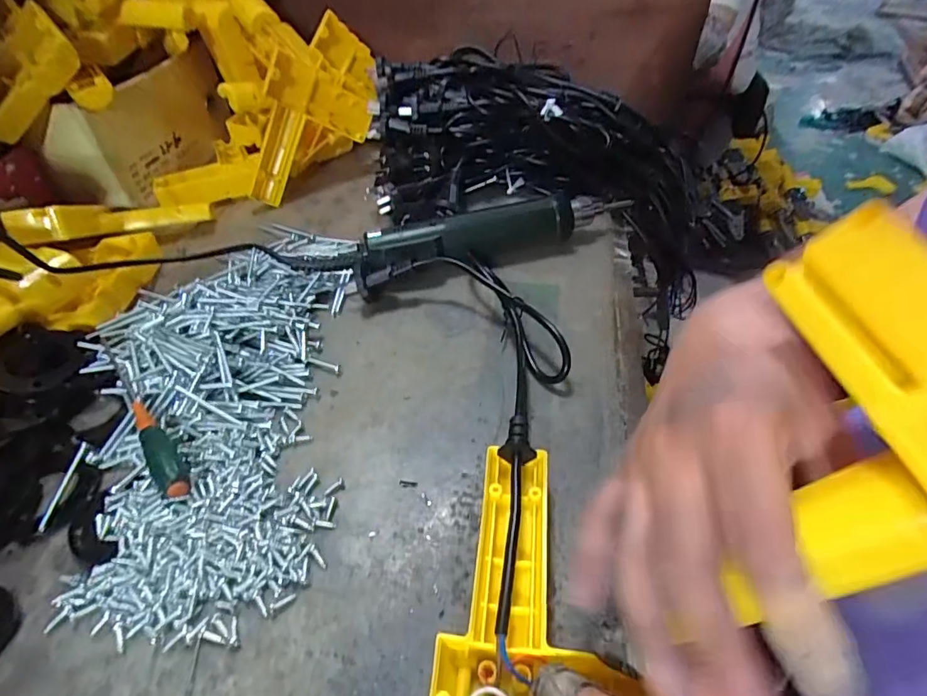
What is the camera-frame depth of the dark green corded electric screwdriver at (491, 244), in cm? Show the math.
Opposite edges: (355, 279), (630, 202)
Physical size across the view ≈ 24.8 cm
Apparent size = √((630 - 355)² + (279 - 202)²) = 286 px
Focal length ≈ 500 px
Distance from the camera = focal length × physical size / apparent size = 500 × 24.8 / 286 = 43.4 cm
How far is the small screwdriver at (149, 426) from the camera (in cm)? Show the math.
Opposite edges: (117, 364), (186, 496)
Physical size across the view ≈ 9.4 cm
Apparent size = √((186 - 117)² + (496 - 364)²) = 149 px
Distance from the camera = focal length × physical size / apparent size = 500 × 9.4 / 149 = 31.5 cm
